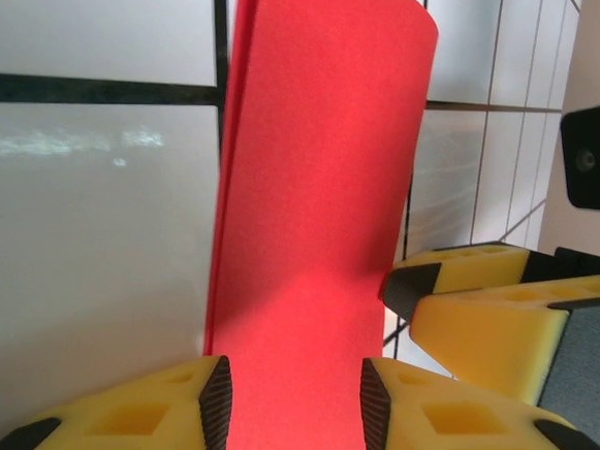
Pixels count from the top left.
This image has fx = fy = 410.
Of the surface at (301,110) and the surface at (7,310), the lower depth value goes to the surface at (7,310).
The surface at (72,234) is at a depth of 6.7 centimetres.
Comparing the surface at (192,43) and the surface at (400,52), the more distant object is the surface at (400,52).
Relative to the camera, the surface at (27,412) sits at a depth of 6.6 centimetres.
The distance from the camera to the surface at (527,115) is 32.4 centimetres.
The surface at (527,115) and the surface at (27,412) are 36.1 centimetres apart.
